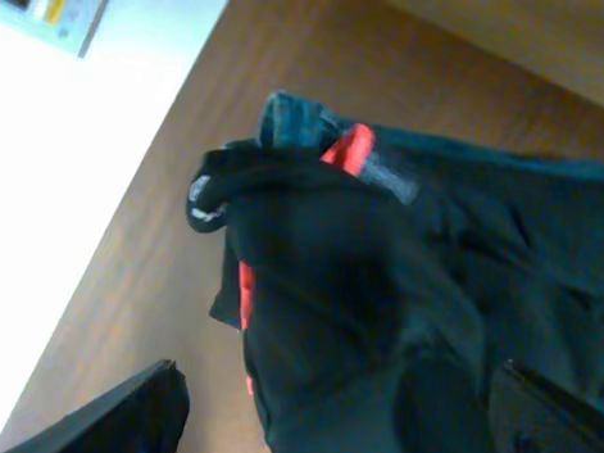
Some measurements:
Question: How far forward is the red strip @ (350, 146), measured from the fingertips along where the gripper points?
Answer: Approx. 17.9 cm.

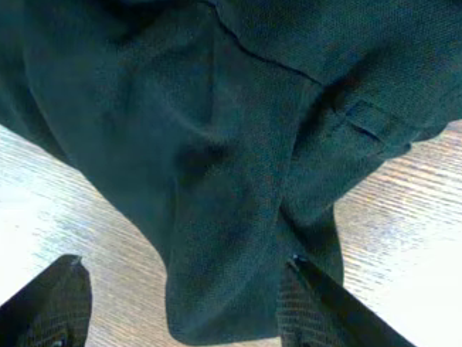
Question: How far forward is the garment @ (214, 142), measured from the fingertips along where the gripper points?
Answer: Approx. 9.6 cm.

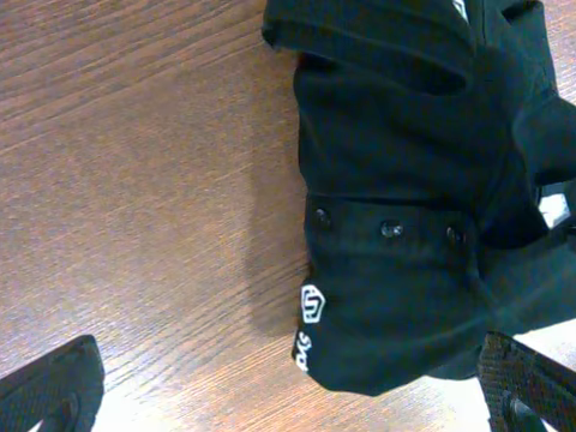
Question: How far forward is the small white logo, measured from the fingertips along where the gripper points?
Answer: Approx. 11.1 cm.

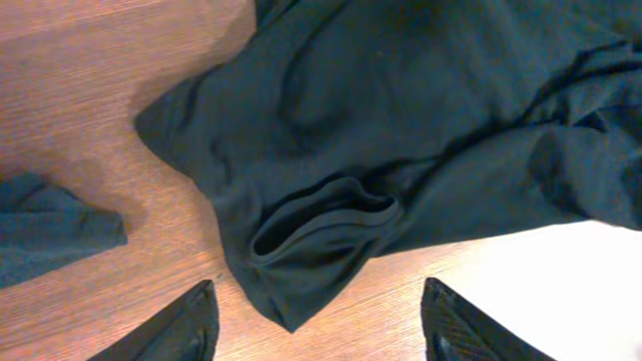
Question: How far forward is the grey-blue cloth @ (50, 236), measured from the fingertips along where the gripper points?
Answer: Approx. 13.4 cm.

